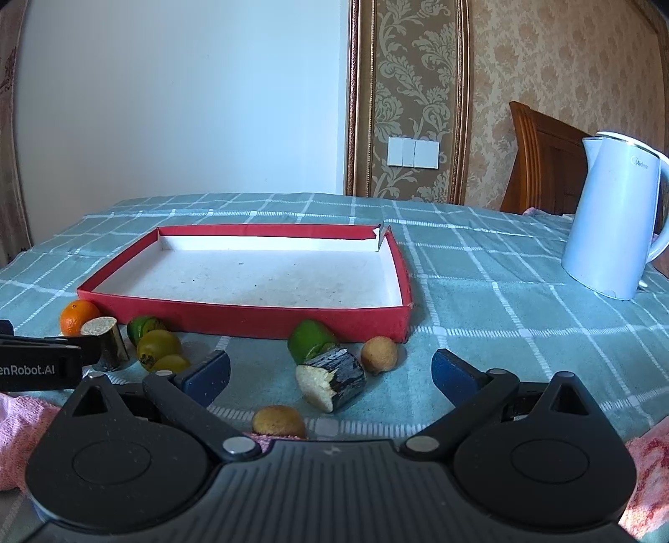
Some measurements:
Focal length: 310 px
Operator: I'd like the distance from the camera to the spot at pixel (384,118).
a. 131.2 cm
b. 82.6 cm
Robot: b.
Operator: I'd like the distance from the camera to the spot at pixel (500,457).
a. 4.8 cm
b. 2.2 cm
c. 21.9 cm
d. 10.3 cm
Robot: a.
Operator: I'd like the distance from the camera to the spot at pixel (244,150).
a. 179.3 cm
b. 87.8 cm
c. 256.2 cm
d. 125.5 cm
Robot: b.
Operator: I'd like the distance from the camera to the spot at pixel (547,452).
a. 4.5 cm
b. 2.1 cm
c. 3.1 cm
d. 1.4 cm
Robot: a.
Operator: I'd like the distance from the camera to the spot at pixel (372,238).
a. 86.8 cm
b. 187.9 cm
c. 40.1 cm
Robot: c.
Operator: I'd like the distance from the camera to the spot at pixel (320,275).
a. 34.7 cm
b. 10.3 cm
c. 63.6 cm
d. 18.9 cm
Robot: a.
